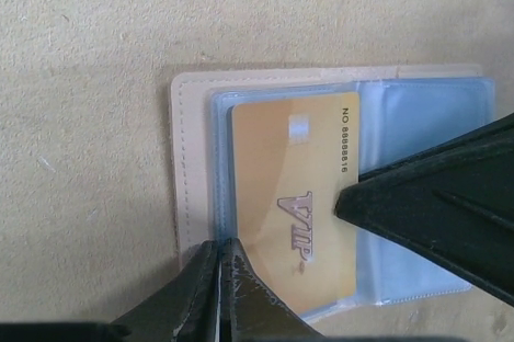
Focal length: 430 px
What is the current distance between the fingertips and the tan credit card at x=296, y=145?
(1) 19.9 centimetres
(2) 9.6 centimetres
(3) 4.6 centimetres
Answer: (3)
